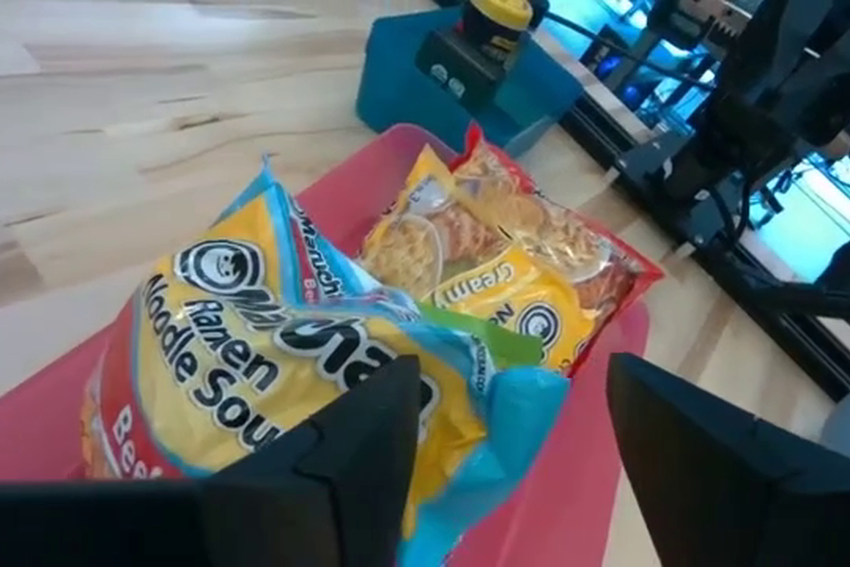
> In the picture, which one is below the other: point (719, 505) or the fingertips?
Point (719, 505) appears below the fingertips in the picture.
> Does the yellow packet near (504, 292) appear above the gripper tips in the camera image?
Yes.
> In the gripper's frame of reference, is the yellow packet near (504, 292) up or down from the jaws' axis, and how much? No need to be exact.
The gripper's vertical error to the yellow packet near (504, 292), expressed in its own frame, is 0.03 m down.
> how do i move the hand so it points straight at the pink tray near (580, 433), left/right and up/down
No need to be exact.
Move 0.04 m right and 0.11 m down to align with the pink tray near (580, 433).
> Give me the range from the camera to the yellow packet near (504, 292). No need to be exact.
Close to 0.24 m.
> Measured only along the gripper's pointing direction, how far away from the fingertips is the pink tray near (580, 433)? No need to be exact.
0.13 m forward.
